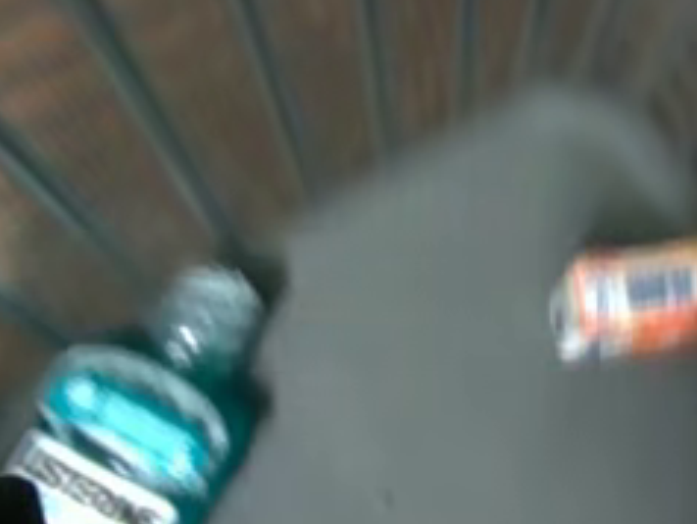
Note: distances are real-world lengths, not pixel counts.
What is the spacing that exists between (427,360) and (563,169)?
101 millimetres

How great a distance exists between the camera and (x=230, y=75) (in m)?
0.290

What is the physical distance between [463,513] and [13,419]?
0.574 ft

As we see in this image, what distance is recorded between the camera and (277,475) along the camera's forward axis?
15.12 inches

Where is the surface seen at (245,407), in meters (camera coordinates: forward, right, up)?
(0.384, -0.038, -0.055)

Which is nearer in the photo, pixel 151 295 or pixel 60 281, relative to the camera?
pixel 60 281

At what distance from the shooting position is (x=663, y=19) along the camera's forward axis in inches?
13.55

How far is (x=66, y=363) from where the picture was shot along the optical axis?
369 millimetres

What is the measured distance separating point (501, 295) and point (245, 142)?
0.422 feet

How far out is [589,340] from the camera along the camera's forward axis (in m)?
0.355

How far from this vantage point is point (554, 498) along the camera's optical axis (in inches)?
14.66

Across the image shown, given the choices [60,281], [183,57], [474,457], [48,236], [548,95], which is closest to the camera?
[183,57]

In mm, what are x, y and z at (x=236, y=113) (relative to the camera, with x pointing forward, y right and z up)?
(310, -34, 47)

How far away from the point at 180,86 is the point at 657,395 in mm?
223

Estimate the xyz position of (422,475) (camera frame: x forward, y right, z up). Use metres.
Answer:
(0.380, 0.030, -0.083)

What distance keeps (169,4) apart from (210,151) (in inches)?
3.11

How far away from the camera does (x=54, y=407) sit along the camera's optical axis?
0.362 m

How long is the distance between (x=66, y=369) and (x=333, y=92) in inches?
5.53

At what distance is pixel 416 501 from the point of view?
0.378m

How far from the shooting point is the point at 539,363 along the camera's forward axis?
1.266 feet

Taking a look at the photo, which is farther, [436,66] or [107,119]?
[436,66]

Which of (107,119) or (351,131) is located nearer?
(107,119)

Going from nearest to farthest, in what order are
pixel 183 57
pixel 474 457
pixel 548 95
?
pixel 183 57 → pixel 474 457 → pixel 548 95
